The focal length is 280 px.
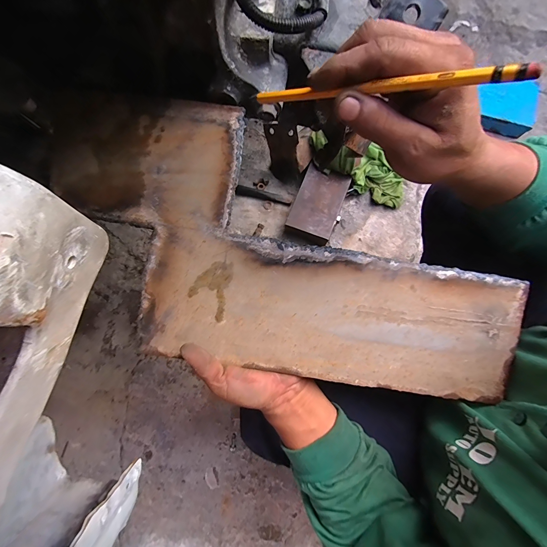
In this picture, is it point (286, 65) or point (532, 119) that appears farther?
point (532, 119)

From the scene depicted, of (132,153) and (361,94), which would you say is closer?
(361,94)

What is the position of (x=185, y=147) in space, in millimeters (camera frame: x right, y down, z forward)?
(-88, -125, 278)

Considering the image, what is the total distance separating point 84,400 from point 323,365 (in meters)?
0.637

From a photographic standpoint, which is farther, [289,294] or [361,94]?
[289,294]

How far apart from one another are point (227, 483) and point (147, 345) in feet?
1.683

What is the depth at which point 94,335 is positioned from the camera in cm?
68.8

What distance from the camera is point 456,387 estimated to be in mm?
288

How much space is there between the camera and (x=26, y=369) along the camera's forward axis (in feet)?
0.447

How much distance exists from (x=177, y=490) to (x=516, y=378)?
0.682m

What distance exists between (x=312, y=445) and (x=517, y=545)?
166mm

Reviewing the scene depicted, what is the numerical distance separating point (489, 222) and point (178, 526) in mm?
804

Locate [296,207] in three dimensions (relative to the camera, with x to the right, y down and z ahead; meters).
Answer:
(0.053, -0.155, 0.660)

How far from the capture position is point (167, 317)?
0.292 meters

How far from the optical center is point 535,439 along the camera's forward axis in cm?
20.7

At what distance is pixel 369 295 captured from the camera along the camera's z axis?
0.281 metres

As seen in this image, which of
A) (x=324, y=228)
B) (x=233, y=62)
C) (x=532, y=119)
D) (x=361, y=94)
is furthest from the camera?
(x=532, y=119)

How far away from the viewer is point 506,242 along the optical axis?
312mm

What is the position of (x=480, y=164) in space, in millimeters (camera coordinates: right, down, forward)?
(157, -83, 211)

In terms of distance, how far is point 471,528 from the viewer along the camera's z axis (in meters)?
0.199

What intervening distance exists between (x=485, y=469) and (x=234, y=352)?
0.229m

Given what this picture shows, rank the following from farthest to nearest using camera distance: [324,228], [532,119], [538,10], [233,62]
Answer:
1. [538,10]
2. [532,119]
3. [324,228]
4. [233,62]

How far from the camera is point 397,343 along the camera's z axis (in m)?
0.283
